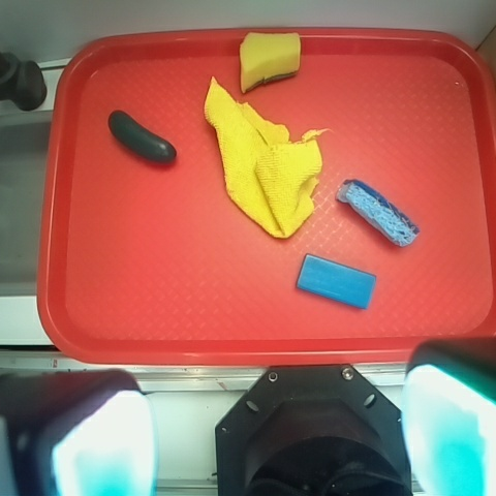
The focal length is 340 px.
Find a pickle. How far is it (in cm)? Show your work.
Pixel: (141, 137)
Edge pixels: (132, 152), (147, 130)
Size in the image = sqrt((147 - 132)**2 + (152 - 130)**2) = 27 px
Physical size ~ 2.2 cm
Distance = focal length * physical size / size in the image = 340 * 2.2 / 27 = 27.7 cm
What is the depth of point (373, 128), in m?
0.297
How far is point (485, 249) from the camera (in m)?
0.287
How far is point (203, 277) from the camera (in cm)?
28.1
